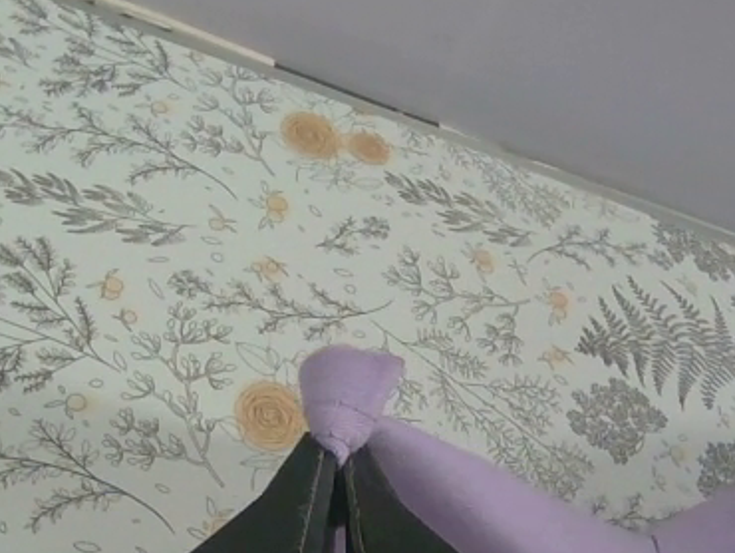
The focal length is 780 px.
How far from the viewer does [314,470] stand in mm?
119

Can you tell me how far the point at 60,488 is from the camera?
0.34 meters

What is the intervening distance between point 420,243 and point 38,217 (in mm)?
226

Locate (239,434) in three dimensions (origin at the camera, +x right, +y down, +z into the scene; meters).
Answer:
(-0.064, 0.080, 0.385)

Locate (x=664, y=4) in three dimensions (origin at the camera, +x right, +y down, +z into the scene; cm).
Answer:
(18.7, -16.9, 51.4)

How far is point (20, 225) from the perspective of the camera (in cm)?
40.5

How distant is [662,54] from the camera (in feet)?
1.77

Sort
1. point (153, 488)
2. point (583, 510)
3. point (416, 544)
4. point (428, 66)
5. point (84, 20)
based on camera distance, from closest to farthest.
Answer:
1. point (416, 544)
2. point (153, 488)
3. point (583, 510)
4. point (84, 20)
5. point (428, 66)

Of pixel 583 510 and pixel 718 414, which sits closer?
pixel 583 510

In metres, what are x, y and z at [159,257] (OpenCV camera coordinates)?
(-0.113, -0.010, 0.425)

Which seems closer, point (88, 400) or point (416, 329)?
point (88, 400)

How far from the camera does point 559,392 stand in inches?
18.69

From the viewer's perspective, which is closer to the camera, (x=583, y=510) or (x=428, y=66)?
(x=583, y=510)

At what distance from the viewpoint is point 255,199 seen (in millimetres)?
471

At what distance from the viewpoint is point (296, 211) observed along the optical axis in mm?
478

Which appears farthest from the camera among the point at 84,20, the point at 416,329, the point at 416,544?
the point at 84,20

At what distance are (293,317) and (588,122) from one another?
288 millimetres

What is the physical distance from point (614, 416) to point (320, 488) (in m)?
0.41

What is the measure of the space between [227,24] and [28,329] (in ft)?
0.90

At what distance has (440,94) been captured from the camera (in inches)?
22.82

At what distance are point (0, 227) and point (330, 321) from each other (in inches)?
7.14

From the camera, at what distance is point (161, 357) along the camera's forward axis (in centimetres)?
39.2

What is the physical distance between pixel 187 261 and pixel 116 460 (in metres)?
0.12
